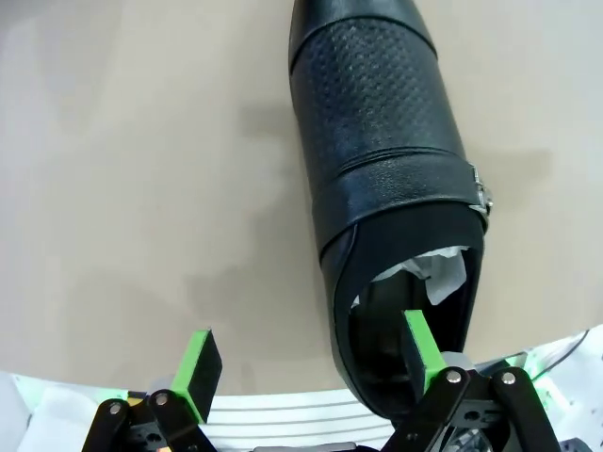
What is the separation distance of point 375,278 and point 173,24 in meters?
0.18

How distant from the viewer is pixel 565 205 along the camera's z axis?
22.4 cm

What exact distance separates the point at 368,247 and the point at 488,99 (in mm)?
157

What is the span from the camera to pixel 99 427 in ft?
0.25

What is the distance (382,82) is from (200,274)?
0.521 ft

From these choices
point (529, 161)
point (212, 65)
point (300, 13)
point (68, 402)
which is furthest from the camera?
point (68, 402)

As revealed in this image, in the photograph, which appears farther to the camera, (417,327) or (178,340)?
(178,340)

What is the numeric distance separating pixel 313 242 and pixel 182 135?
105 millimetres

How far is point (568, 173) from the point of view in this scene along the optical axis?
217 millimetres

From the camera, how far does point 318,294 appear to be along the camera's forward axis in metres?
0.23

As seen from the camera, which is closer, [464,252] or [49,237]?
[464,252]

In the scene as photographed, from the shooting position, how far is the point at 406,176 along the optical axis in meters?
0.12

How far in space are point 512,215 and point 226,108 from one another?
212 millimetres

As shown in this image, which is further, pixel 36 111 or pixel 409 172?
pixel 36 111

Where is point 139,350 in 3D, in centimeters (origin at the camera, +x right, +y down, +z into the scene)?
(-12.4, 9.0, 22.8)

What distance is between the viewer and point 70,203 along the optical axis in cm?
19.4

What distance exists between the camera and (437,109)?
136mm

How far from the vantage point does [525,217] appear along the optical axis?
0.22m

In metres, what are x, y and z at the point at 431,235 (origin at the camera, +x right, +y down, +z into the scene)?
(0.048, 0.001, 0.121)

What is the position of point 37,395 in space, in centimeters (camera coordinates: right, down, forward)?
(-42.3, 26.0, 37.5)

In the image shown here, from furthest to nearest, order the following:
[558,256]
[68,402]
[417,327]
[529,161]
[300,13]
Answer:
1. [68,402]
2. [558,256]
3. [529,161]
4. [300,13]
5. [417,327]

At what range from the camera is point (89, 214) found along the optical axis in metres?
0.20

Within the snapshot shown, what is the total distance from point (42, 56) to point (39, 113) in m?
0.04
